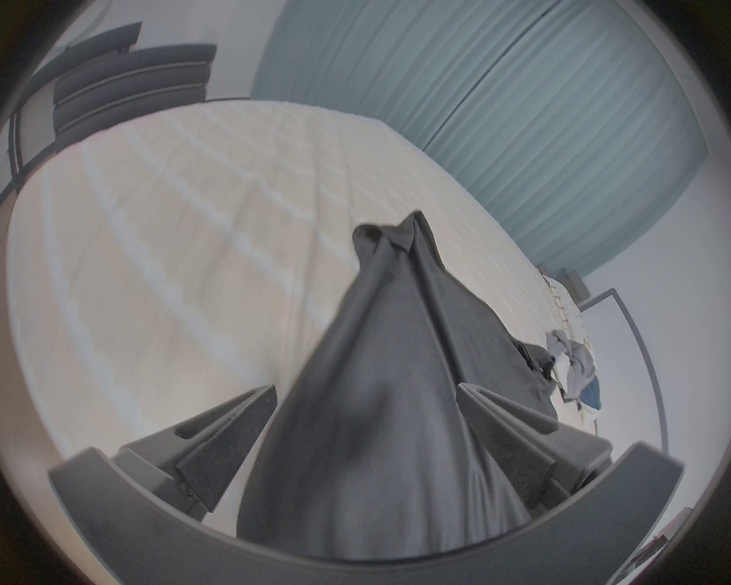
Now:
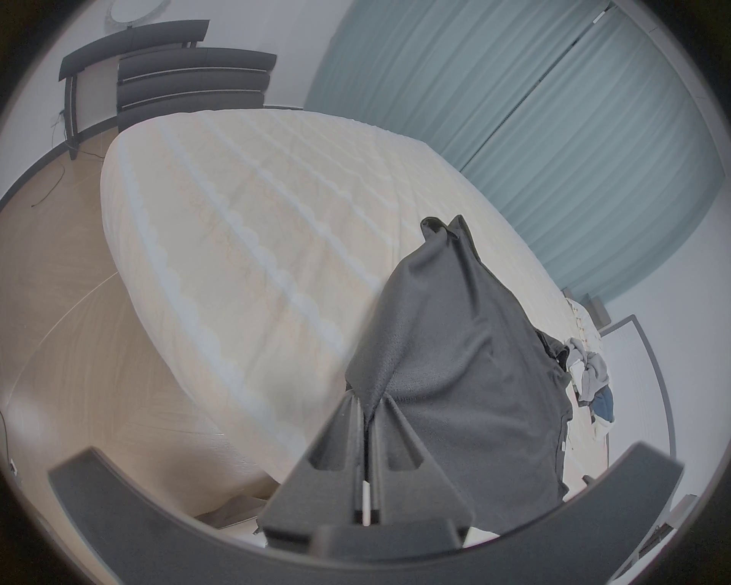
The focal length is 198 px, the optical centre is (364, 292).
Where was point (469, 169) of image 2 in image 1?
[433, 146]
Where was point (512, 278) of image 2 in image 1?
[486, 278]
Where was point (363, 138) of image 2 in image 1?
[290, 122]
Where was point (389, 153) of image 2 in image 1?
[325, 136]
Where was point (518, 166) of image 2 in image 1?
[485, 140]
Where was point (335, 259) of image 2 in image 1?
[190, 348]
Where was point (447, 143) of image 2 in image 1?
[406, 119]
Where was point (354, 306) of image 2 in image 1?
hidden
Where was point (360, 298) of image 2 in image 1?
hidden
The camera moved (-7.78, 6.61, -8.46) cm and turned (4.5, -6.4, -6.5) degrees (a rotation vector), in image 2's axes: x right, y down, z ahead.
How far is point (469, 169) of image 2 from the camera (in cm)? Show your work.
Same point in image 1: (433, 146)
Lens distortion: too large to triangulate
Depth by eye: about 119.6 cm
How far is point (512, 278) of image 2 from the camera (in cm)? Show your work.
Same point in image 1: (486, 278)
Lens distortion: too large to triangulate
Depth by eye: about 44.1 cm
